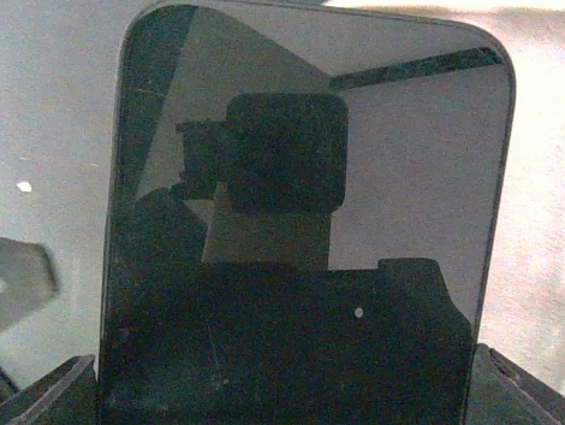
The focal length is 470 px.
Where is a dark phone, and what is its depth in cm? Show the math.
Position in the image: (302, 261)
Opposite edges: (108, 239), (485, 273)
Span in the image = sqrt((485 - 108)^2 + (273 - 239)^2) = 379 px
Actual span ≈ 7.3 cm
Distance = focal length * actual span / span in the image = 470 * 7.3 / 379 = 9.1 cm
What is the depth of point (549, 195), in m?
0.098
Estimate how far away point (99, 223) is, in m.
0.193
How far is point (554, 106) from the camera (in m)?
0.095
